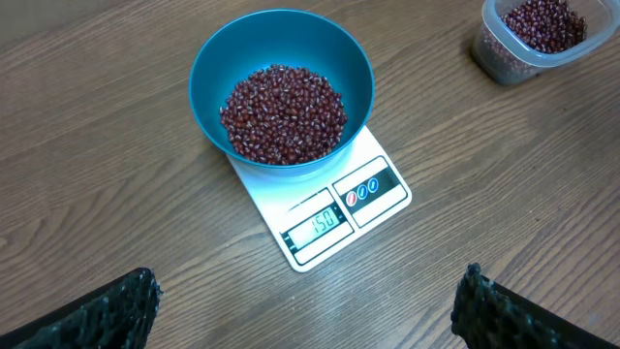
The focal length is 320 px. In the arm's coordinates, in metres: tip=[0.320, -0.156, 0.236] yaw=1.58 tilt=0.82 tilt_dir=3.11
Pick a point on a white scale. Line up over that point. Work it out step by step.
White scale: at (324, 206)
Where the gripper would land: (299, 292)
Offset right in the picture ≈ 0.024 m
Offset up in the picture ≈ 0.085 m
Picture right, in the arm's axes = (cos(yaw), sin(yaw)) = (cos(1.58), sin(1.58)) = (-0.009, 1.000)
Picture up, in the arm's axes = (-sin(yaw), cos(yaw)) = (-1.000, -0.009)
Move = offset right · picture right + offset up · picture up = 0.024 · (-0.009, 1.000) + 0.085 · (-1.000, -0.009) = (-0.085, 0.023) m
Target = tip + move = (0.320, -0.156) + (-0.085, 0.023) = (0.235, -0.133) m
Length of the move = √((-0.085)² + 0.023²) = 0.088 m
Lined up to begin with (within 0.02 m)? 0.088 ≥ 0.02, so no
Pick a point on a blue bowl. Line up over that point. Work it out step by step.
Blue bowl: at (292, 38)
Where the gripper would land: (299, 292)
Offset right in the picture ≈ -0.015 m
Offset up in the picture ≈ 0.253 m
Picture right, in the arm's axes = (cos(yaw), sin(yaw)) = (cos(1.58), sin(1.58)) = (-0.009, 1.000)
Picture up, in the arm's axes = (-sin(yaw), cos(yaw)) = (-1.000, -0.009)
Move = offset right · picture right + offset up · picture up = -0.015 · (-0.009, 1.000) + 0.253 · (-1.000, -0.009) = (-0.253, -0.017) m
Target = tip + move = (0.320, -0.156) + (-0.253, -0.017) = (0.067, -0.173) m
Length of the move = √((-0.253)² + (-0.017)²) = 0.254 m
Lined up to begin with (within 0.02 m)? 0.254 ≥ 0.02, so no
